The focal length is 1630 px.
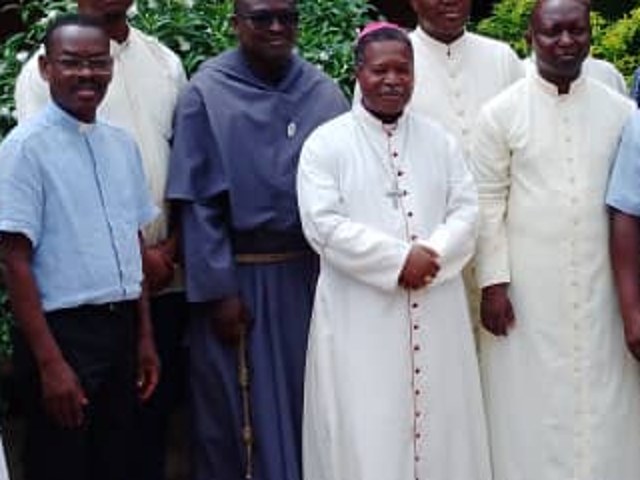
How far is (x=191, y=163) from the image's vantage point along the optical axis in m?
4.70

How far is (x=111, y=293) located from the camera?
14.0ft

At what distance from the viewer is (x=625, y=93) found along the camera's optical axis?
17.0 ft

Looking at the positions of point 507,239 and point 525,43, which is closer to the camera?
point 507,239

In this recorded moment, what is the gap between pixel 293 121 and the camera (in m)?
4.77

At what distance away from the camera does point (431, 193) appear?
15.1ft

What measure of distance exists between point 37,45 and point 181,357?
112 centimetres

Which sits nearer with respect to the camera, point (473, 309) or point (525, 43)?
point (473, 309)

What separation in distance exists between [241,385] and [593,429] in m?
1.04

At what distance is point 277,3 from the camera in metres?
4.66

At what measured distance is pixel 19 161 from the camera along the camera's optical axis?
419 cm

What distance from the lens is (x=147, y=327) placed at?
4523 mm

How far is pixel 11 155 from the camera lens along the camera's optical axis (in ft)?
13.8

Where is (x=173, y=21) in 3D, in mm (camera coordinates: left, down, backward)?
(491, -735, -5500)

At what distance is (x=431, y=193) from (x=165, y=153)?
843 millimetres

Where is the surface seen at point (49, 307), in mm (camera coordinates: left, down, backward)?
(697, 173, -4243)

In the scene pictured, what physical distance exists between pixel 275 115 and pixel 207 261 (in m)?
0.48

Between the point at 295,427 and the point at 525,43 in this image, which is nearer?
the point at 295,427

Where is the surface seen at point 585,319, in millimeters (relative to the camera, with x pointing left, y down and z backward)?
(-774, 231, -4717)

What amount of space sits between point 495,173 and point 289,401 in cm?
90

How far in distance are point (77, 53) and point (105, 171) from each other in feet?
1.03
